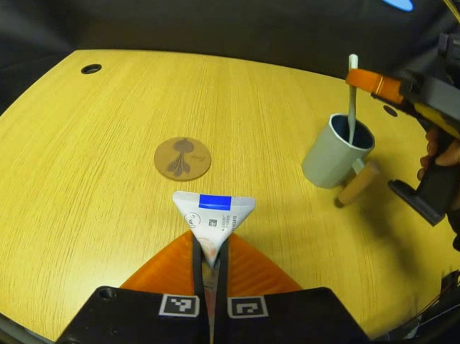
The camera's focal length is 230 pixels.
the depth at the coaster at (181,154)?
34.5 cm
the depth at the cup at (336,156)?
28.1 cm
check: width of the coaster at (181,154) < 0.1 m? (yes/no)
yes
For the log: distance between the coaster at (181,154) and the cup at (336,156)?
22.8 cm
